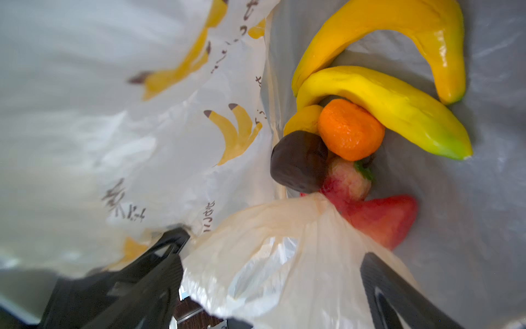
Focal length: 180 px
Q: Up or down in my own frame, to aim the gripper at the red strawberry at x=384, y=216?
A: You'd move down.
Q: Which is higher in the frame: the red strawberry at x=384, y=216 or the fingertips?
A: The red strawberry at x=384, y=216 is higher in the frame.
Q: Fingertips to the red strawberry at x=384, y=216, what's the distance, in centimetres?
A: Estimated at 12.2cm.
